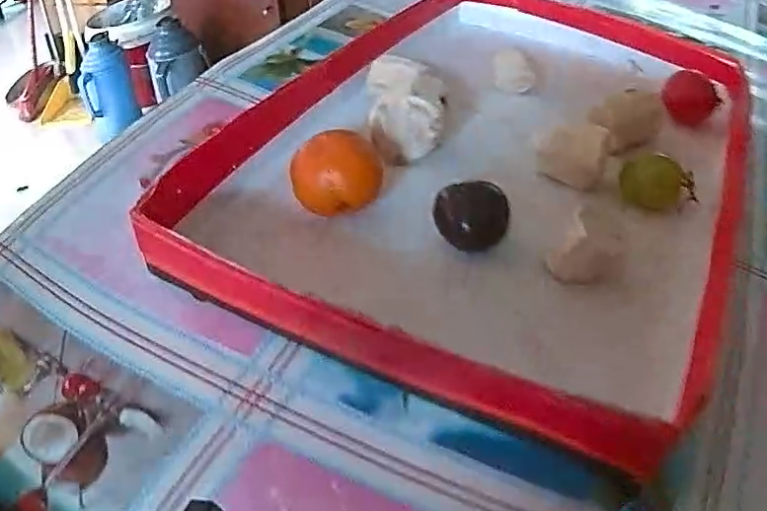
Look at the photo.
How wide should I open the fingers to get around the dark round fruit at pixel (473, 208) in inches? Just the number.
1.1
For the small orange at pixel (336, 173), is its width over 2 inches?
No.
Between the red tray and the dark round fruit at pixel (473, 208), what's closest to the camera?
red tray
